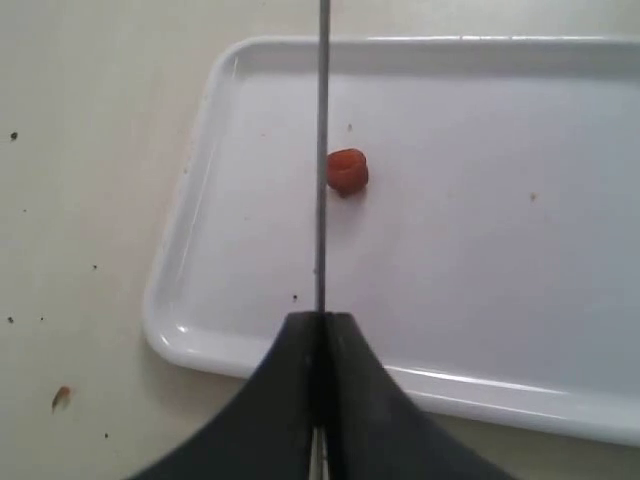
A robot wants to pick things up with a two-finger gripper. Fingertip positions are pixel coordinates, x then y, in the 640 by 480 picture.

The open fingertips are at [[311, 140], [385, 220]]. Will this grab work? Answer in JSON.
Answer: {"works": true}

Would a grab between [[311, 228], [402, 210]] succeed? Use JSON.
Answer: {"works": false, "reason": "misses"}

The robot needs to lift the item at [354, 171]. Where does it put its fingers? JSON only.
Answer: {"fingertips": [[308, 184], [390, 170]]}

